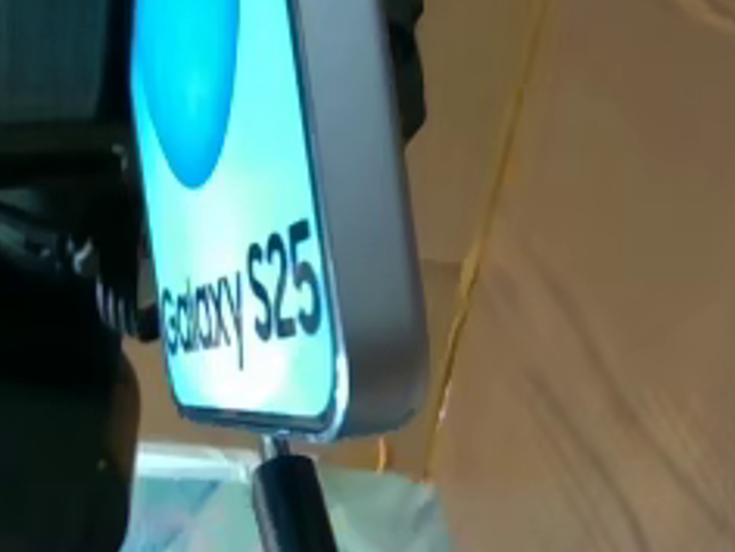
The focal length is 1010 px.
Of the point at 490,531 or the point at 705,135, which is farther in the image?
the point at 490,531

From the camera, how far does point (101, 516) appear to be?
0.235 metres

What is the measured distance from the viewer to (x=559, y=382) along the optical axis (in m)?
0.634

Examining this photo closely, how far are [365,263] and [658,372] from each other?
0.460 meters

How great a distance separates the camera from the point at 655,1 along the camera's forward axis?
56.8cm

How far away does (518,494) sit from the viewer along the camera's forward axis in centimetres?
67.7

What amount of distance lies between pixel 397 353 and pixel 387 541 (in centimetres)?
91.6

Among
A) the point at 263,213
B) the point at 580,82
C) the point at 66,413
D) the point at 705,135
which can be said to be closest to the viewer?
the point at 263,213

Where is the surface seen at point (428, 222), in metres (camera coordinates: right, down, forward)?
(0.047, -0.041, 0.816)

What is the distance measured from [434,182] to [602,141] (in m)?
0.206

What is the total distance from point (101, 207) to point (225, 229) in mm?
81

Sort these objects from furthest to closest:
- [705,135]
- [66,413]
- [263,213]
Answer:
[705,135], [66,413], [263,213]

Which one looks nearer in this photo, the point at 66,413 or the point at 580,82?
the point at 66,413

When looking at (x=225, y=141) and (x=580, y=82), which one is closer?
(x=225, y=141)

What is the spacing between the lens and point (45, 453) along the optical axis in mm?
228

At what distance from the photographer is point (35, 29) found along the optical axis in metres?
0.124

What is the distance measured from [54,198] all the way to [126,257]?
0.097ft

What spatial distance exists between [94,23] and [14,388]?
128 mm

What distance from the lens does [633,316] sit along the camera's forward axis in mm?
543

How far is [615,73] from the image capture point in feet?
1.994

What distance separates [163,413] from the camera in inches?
34.35

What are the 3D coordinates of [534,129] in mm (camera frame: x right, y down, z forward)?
(118, -104, 740)

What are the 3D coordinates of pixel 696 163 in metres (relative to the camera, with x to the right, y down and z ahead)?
(0.158, -0.053, 0.500)
